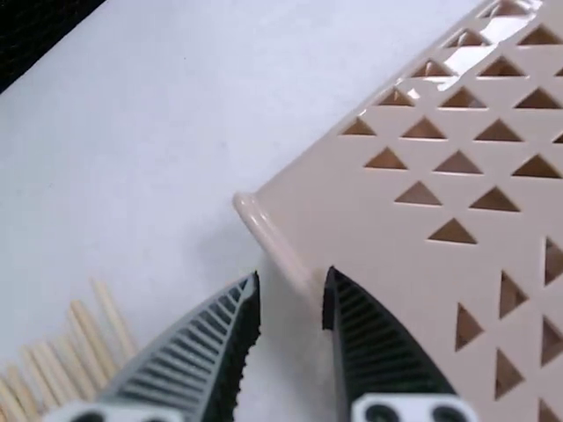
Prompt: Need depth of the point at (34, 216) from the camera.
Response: Maybe 212 millimeters.

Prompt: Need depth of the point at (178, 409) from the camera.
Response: Maybe 83 millimeters.

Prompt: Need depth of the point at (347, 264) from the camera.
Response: Maybe 148 millimeters.

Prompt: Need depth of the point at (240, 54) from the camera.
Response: Maybe 196 millimeters.

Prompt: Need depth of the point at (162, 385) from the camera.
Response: Maybe 89 millimeters.

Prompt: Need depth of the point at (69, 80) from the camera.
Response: Maybe 214 millimeters.

